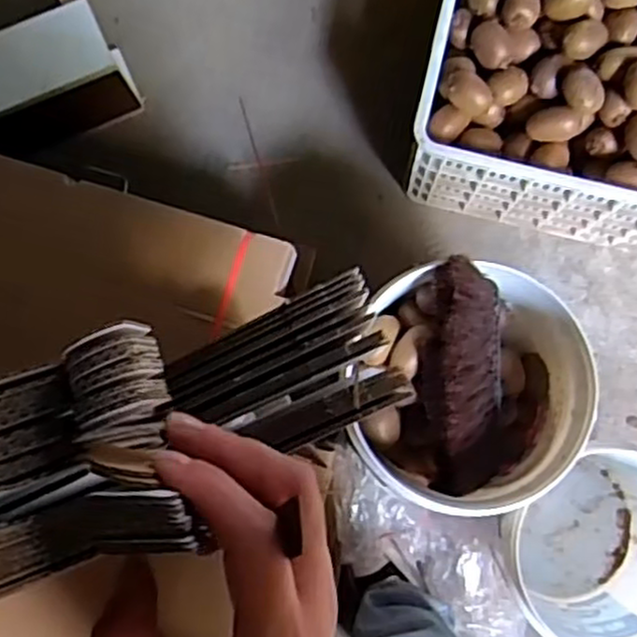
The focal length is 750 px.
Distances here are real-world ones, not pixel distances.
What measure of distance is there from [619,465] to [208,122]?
0.845 metres

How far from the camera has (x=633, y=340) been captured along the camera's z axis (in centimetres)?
117.6

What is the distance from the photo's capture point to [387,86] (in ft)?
4.038

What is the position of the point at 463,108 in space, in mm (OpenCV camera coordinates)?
(197, -286, 997)

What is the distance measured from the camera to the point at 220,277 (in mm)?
987

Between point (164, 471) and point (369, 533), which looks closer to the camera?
point (164, 471)

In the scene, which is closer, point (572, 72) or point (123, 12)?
point (572, 72)

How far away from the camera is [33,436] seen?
0.242m

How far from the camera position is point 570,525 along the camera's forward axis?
1166 mm

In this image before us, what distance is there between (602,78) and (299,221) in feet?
1.628

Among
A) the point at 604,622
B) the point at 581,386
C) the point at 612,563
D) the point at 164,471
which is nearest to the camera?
the point at 164,471

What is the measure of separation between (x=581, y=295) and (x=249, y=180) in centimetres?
56.6

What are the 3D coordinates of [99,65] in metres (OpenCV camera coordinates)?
(-0.317, -0.367, 1.083)

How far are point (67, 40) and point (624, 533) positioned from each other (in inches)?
43.61

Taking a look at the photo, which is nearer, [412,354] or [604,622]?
[412,354]

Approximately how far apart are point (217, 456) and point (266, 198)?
974 millimetres

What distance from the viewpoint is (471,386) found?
35.69 inches

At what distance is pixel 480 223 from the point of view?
1.208 meters

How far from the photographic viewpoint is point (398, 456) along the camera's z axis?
108.5 cm

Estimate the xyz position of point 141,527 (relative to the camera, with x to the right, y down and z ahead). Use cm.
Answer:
(-5.3, 6.3, 23.1)

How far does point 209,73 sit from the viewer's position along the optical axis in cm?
122.4

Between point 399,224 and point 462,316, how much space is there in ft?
1.164

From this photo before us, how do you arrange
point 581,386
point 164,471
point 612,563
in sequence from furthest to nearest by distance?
point 612,563 > point 581,386 > point 164,471
